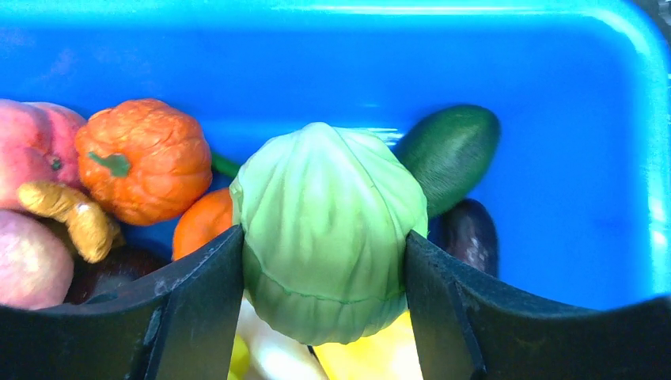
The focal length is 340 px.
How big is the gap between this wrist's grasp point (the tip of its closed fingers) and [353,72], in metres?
0.087

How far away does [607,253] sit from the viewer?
0.152 m

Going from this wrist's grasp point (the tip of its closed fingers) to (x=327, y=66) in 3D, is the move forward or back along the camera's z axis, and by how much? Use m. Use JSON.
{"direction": "forward", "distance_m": 0.023}

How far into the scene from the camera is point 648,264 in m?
0.139

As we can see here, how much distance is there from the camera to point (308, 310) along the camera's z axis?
119 millimetres

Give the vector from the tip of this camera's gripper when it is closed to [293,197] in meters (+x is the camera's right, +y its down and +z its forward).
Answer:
(-0.010, -0.017, -0.031)

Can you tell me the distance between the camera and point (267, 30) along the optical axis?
0.465ft

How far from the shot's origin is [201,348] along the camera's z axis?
0.250ft

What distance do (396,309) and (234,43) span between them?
0.131 m

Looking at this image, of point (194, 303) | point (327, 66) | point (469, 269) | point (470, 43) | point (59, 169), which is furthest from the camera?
point (59, 169)

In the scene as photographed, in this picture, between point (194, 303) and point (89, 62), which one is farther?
point (89, 62)

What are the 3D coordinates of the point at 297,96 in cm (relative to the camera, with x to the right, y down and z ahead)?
(-2.0, -5.8, 20.7)

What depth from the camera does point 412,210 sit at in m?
0.130

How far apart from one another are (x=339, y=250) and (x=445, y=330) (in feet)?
0.172

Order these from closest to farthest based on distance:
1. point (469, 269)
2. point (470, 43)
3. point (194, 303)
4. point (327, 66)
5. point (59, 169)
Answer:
point (194, 303) → point (469, 269) → point (470, 43) → point (327, 66) → point (59, 169)

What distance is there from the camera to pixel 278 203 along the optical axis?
120 mm

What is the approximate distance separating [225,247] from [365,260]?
0.154 ft

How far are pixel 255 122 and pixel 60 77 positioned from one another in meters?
0.112

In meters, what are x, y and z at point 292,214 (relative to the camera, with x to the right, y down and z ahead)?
(-0.013, 0.007, 0.117)

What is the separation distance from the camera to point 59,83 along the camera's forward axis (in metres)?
0.187

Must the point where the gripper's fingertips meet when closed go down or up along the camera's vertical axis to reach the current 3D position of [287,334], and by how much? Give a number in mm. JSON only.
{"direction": "down", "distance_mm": 33}

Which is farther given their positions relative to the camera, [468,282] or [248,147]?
[248,147]

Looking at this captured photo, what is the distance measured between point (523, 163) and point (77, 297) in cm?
26.7

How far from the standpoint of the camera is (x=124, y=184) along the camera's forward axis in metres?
0.190

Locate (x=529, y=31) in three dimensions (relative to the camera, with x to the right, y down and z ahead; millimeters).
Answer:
(85, -68, 143)

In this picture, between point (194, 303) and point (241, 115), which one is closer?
point (194, 303)

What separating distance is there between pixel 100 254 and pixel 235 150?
4.24 inches
